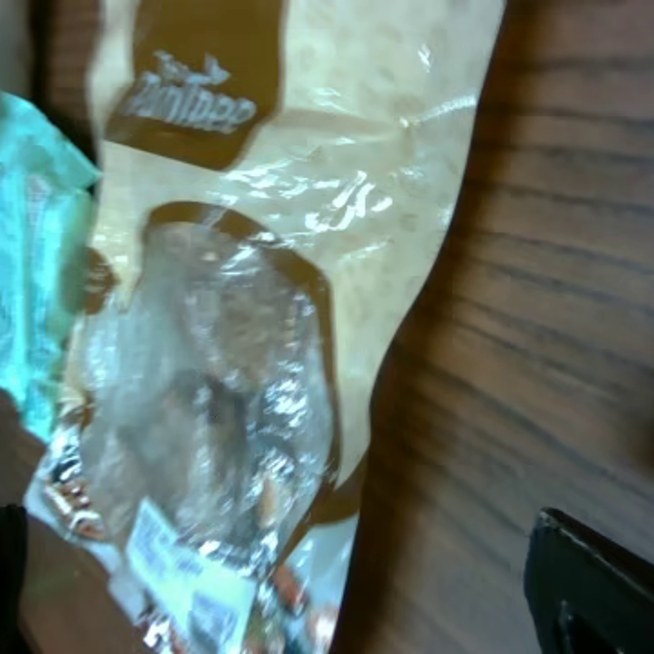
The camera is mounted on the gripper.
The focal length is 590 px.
how far sideways is the brown label at pixel (195, 106) from the tool tip
Measure in centimetres.
1.9 cm left
Along the gripper's forward direction, how far do the fingertips have left to the brown label at pixel (195, 106), in centimetres?
7.6 cm
